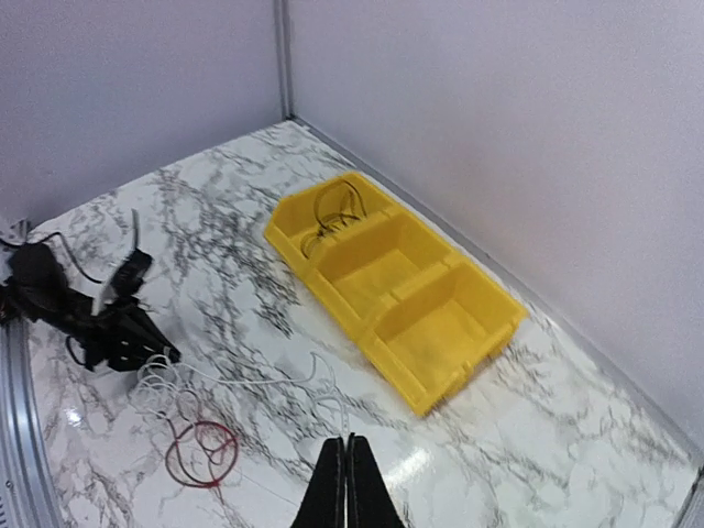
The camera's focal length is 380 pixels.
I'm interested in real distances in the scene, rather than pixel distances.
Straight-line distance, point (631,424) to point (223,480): 52.9 centimeters.
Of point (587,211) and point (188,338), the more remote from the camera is point (188,338).
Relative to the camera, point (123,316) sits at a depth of 38.2 centimeters.
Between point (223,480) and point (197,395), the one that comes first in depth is point (223,480).
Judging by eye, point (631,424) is 38.2 centimeters from the camera.
